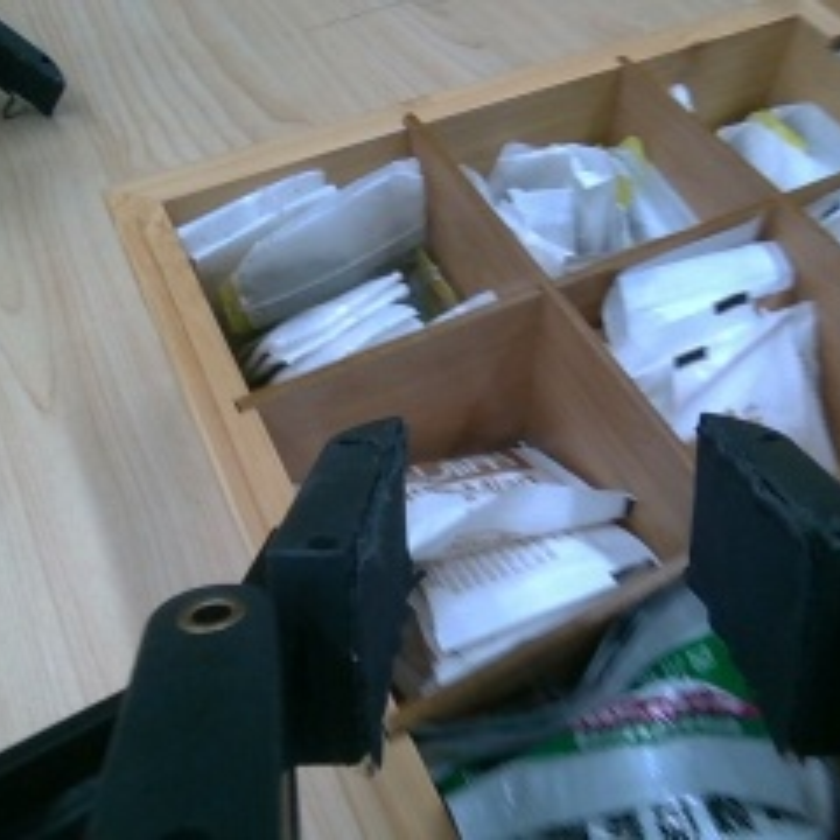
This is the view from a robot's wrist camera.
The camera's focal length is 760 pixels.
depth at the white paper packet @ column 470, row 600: 154 mm
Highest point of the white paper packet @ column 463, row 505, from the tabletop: 55 mm
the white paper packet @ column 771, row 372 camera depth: 183 mm
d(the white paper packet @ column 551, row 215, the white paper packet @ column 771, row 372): 71 mm
